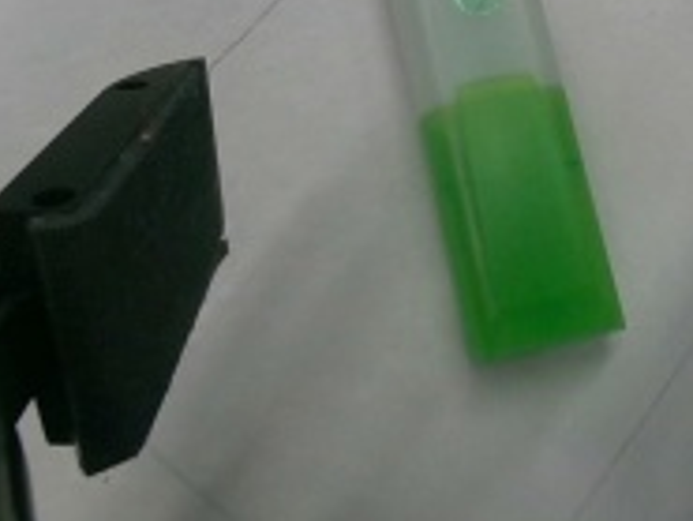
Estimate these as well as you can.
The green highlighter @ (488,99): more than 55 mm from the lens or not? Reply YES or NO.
YES

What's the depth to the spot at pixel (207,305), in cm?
13.4 cm

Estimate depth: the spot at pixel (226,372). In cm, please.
13.2 cm

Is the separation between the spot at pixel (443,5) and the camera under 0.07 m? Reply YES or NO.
NO

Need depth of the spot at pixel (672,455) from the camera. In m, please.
0.126 m

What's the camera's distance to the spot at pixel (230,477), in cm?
12.9 cm

